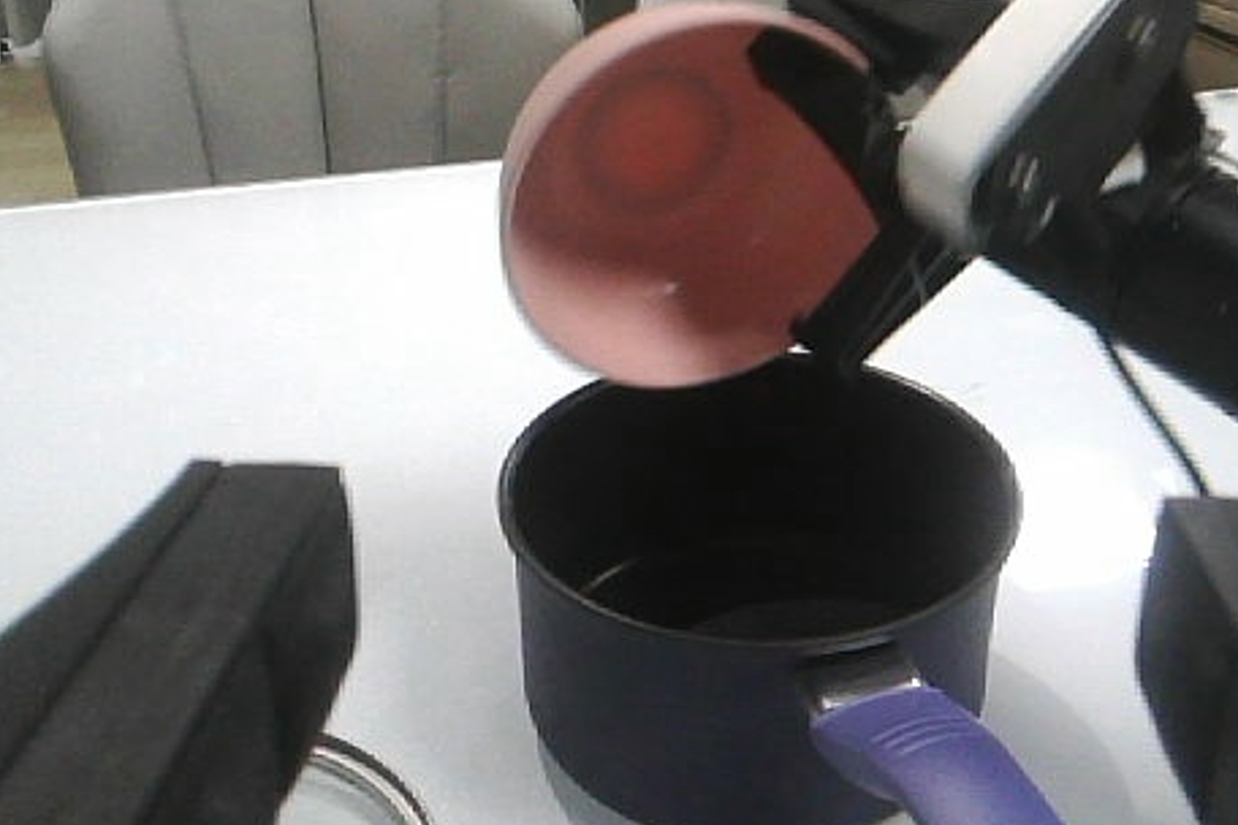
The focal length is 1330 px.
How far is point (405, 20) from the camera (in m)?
1.328
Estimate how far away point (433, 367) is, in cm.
67.8
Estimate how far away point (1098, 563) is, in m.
0.540
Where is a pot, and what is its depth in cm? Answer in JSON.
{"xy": [761, 554], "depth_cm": 52.9}
